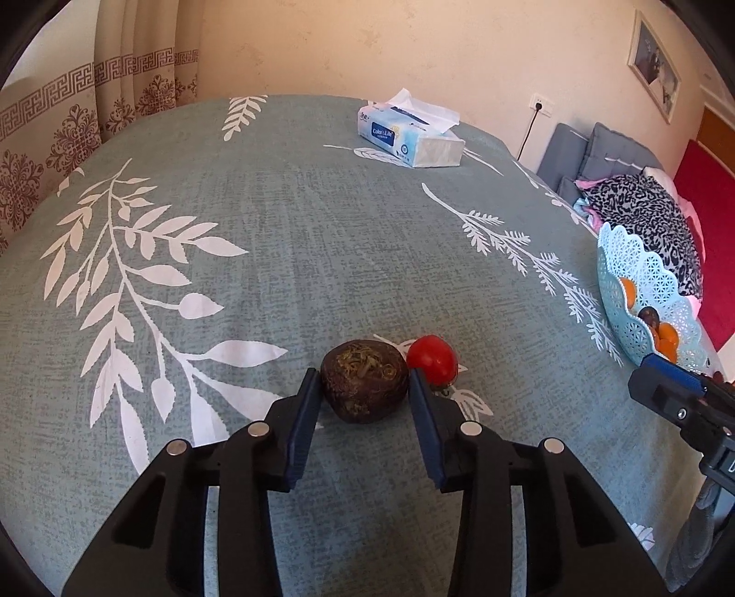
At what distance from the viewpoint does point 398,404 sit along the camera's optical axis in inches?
4.51

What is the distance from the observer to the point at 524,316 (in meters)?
0.184

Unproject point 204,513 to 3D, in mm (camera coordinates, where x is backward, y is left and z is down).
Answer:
(-55, 46, 61)

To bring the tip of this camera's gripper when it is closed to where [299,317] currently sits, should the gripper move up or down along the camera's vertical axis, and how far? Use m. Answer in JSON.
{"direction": "up", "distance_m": 0.027}

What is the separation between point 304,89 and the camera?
0.795 metres

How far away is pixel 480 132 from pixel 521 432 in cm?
55.8

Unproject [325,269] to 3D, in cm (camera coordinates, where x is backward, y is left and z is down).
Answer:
(-17.6, 2.5, -2.1)

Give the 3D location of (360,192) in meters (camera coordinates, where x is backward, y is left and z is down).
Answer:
(-0.242, 0.003, -0.100)

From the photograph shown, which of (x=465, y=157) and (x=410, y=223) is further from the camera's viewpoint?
(x=465, y=157)

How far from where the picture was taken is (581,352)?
0.564 feet

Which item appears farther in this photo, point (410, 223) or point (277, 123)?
point (277, 123)

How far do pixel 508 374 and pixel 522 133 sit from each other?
1484 mm

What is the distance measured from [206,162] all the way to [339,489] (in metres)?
0.312

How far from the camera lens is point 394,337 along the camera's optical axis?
15.4cm

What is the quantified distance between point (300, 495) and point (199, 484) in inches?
1.89

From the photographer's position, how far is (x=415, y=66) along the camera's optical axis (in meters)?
0.795

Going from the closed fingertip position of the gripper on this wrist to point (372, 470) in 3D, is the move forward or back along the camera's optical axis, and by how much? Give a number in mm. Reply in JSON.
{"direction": "back", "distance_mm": 24}

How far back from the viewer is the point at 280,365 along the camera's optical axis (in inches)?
5.15

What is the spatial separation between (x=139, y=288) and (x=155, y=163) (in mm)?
205

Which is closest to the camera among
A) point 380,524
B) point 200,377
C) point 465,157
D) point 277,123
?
point 380,524

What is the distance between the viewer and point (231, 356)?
0.418ft

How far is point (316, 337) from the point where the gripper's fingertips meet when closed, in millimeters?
33

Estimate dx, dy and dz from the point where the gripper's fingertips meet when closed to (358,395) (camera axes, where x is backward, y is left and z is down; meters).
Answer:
(0.024, 0.002, 0.001)

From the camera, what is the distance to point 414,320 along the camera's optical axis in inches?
6.45

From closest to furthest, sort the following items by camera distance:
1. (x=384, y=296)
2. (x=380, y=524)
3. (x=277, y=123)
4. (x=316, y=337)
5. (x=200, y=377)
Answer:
(x=380, y=524), (x=200, y=377), (x=316, y=337), (x=384, y=296), (x=277, y=123)

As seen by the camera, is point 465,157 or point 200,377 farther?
point 465,157

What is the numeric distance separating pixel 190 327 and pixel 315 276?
8.1cm
